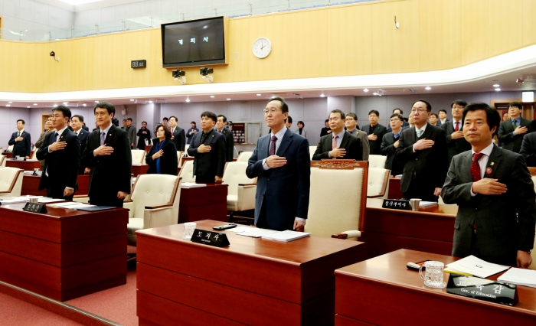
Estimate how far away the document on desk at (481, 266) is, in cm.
194.8
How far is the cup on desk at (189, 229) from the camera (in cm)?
261.3
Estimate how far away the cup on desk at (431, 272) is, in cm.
169.7
